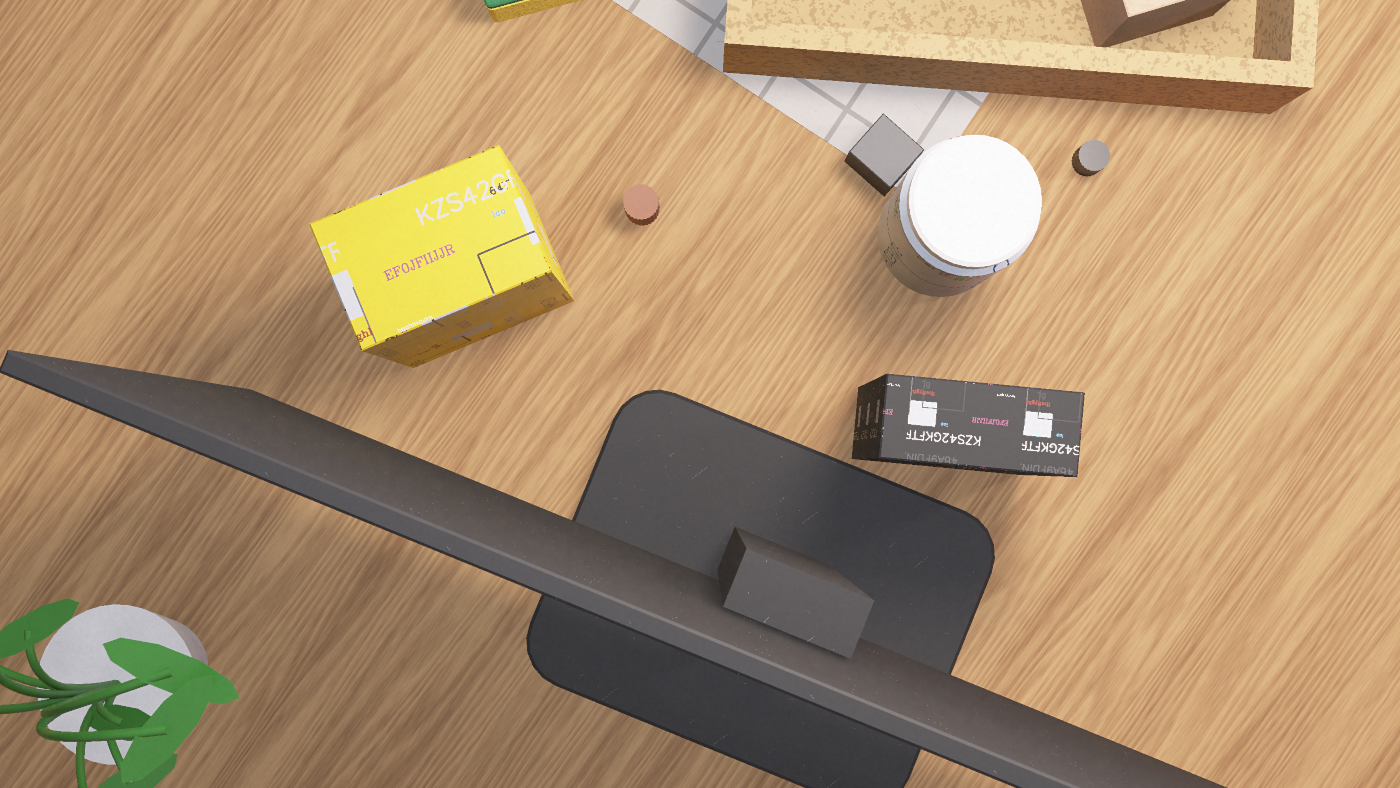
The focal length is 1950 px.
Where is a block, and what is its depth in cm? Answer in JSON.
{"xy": [883, 155], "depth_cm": 103.2}
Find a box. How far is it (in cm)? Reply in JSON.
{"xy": [442, 261], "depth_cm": 90.0}
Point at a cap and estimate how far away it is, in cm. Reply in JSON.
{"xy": [641, 204], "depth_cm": 104.0}
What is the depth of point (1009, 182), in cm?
92.2
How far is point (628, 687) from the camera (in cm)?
104.8
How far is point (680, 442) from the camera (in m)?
1.052
